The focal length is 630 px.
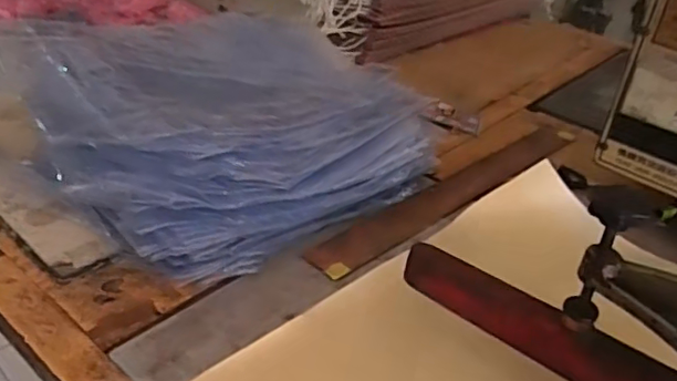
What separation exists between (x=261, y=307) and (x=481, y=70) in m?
0.72

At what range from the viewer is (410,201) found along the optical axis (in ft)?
2.32

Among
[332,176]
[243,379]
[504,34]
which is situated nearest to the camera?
[243,379]

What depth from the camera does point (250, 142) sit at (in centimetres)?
58.0

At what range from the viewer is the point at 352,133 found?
64.9cm

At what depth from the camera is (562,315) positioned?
1.430ft

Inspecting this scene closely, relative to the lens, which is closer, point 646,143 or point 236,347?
point 236,347

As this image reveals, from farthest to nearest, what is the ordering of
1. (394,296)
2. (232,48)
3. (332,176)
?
(232,48), (332,176), (394,296)

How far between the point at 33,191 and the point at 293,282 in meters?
0.29

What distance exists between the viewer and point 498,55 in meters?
1.17

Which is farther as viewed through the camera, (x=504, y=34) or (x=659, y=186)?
(x=504, y=34)

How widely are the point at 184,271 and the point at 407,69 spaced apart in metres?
0.62

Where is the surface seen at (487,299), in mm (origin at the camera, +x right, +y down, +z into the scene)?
(112, 82, 471)

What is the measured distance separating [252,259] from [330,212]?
0.340 feet

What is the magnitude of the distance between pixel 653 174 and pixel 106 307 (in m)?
0.53

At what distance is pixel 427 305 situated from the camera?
543 millimetres

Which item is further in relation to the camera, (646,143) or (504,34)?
(504,34)

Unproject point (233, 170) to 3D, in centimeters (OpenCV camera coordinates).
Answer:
(-9.2, -1.8, 55.5)

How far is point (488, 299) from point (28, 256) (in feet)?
1.30

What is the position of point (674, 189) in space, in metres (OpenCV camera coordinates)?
(0.334, -0.001, 0.626)

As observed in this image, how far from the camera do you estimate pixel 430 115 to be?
2.982 ft

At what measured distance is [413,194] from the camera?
71.5 cm

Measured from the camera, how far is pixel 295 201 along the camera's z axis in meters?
0.59
